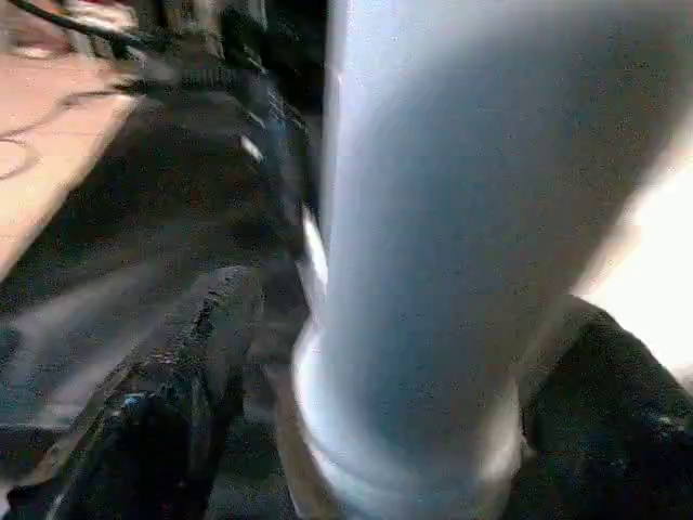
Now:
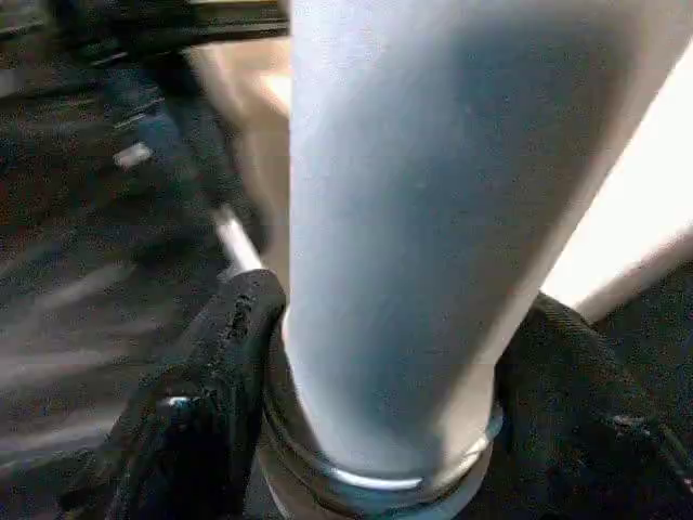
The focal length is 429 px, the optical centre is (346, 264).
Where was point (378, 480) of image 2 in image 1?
out of view
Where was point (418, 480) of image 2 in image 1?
out of view
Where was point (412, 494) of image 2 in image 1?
out of view
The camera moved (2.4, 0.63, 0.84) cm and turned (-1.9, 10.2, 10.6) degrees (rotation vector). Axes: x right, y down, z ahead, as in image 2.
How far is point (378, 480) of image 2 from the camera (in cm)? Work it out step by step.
Same point in image 1: out of view, so can't triangulate
Depth: about 7.7 cm
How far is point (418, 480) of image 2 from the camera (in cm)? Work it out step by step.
Same point in image 1: out of view, so can't triangulate
Depth: about 7.7 cm
